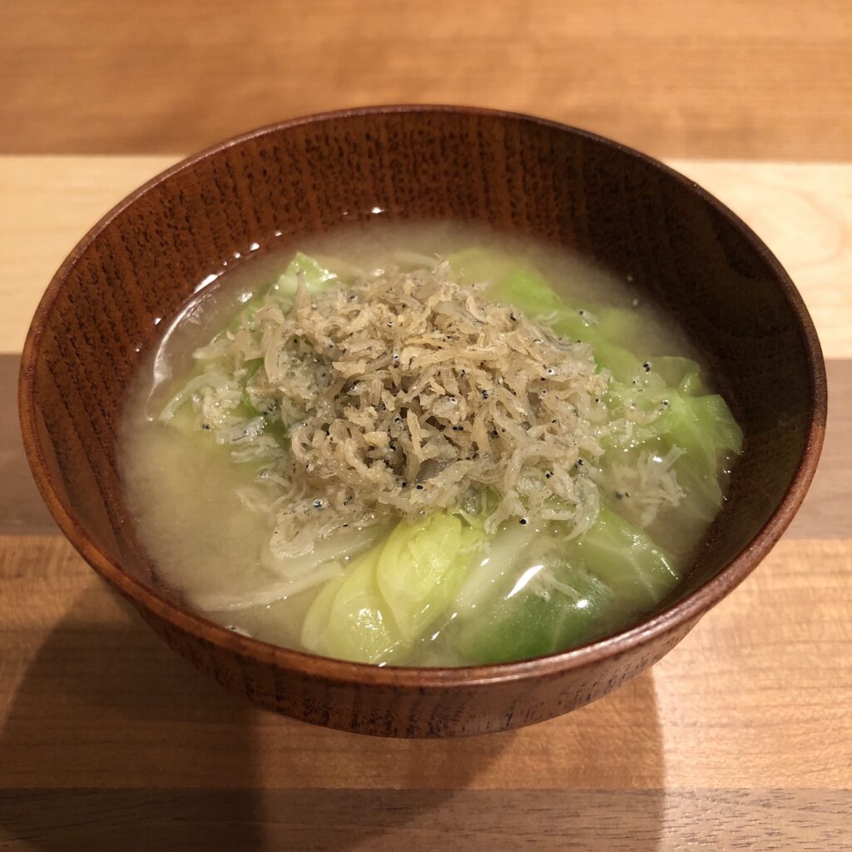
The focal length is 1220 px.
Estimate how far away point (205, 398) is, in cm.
20.7
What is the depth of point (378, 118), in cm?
22.0
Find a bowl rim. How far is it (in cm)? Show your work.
Location: (429, 676)
Edge pixels: (24, 444), (811, 468)
Size in pixels = √((811 − 24)² + (468 − 444)²) = 787 px
Physical size ≈ 10.4 cm
Distance = focal length × physical size / size in pixels = 1220 × 10.4 / 787 = 16.1 cm
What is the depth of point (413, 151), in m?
0.227
